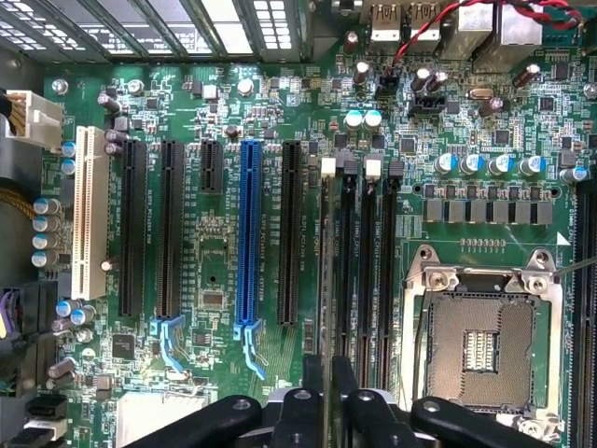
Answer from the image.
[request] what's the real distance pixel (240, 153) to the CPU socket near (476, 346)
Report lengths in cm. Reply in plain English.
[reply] The direct distance between pixel (240, 153) and the CPU socket near (476, 346) works out to 15.3 centimeters.
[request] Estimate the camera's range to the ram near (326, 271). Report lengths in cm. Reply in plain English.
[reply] From where the picture was taken, the ram near (326, 271) is about 18.5 centimeters away.
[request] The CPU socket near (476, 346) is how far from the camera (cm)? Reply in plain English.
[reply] From the lens, the CPU socket near (476, 346) is about 18.1 centimeters away.
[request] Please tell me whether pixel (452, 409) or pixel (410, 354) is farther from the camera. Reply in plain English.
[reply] From the camera's viewpoint, the farther of pixel (452, 409) and pixel (410, 354) is pixel (410, 354).
